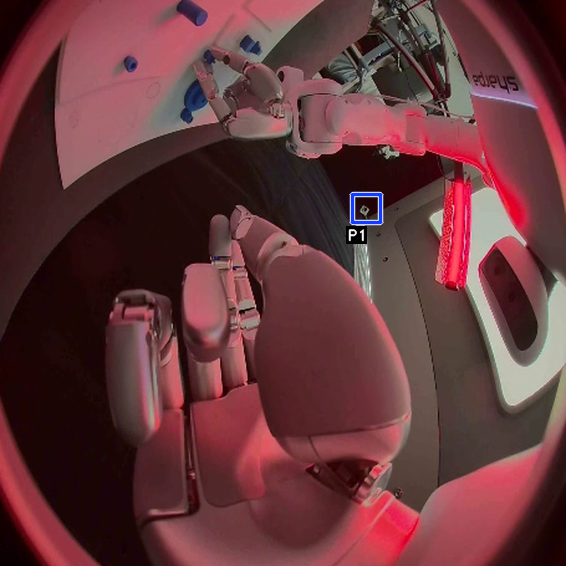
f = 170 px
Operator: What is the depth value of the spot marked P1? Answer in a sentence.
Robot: It's about 2.5 meters away.
